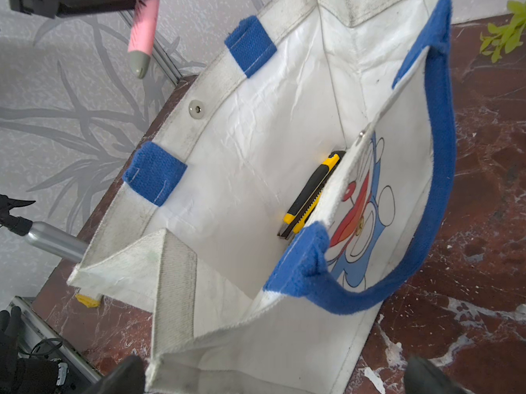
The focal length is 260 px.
Q1. you're the gripper. is the yellow-black cutter less than 28 inches from your fingertips? Answer yes or no.
A1. Yes

